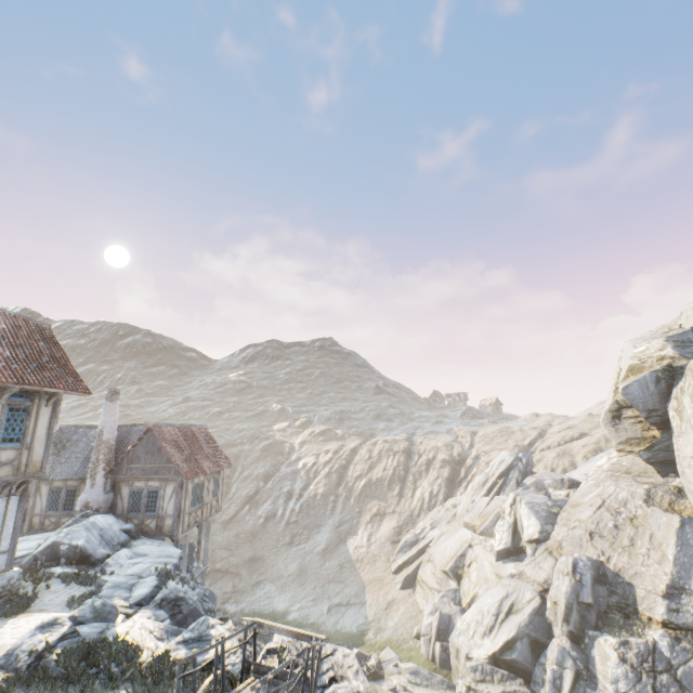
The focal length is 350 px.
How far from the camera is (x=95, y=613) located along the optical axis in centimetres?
1005

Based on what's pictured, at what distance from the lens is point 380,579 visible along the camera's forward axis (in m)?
32.2

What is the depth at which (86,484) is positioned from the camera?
2020 cm

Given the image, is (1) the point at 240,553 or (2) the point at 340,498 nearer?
(1) the point at 240,553

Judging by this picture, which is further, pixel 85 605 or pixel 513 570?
pixel 513 570

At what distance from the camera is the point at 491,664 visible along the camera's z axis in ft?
60.8

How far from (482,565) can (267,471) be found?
114ft

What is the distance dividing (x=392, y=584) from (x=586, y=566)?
1792 cm

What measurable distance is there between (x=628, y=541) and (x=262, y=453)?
164ft

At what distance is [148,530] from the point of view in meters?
19.0

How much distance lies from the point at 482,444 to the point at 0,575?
181ft

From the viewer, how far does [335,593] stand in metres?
31.1

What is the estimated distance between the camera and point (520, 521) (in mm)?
25828

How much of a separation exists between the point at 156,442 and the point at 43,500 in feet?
24.2

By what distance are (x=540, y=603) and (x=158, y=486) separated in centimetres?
2300

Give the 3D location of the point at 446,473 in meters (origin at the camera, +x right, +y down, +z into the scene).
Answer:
(13.55, 17.21, 46.88)

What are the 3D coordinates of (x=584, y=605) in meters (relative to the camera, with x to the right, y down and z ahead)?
(12.49, 13.62, 18.20)

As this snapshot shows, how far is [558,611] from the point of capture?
18.8 metres

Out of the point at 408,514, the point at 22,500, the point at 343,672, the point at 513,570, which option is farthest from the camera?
the point at 408,514

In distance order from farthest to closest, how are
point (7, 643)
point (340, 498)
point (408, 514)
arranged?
1. point (340, 498)
2. point (408, 514)
3. point (7, 643)

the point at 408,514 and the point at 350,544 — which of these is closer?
the point at 350,544

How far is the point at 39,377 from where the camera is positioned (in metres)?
12.2

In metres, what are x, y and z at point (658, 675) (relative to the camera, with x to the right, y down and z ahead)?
(13.19, 13.88, 14.63)
